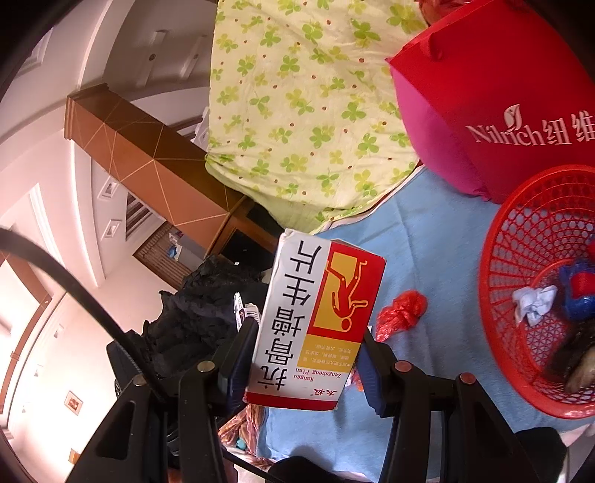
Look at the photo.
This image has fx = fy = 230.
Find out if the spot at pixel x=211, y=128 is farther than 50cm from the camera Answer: Yes
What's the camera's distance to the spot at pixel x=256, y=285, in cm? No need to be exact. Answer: 107cm
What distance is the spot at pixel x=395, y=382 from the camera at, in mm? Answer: 72mm
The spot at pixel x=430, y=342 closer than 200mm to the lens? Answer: No
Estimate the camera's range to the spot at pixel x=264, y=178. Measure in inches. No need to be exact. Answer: 46in
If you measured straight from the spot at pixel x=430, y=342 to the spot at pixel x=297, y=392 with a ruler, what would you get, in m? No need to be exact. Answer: 0.33m
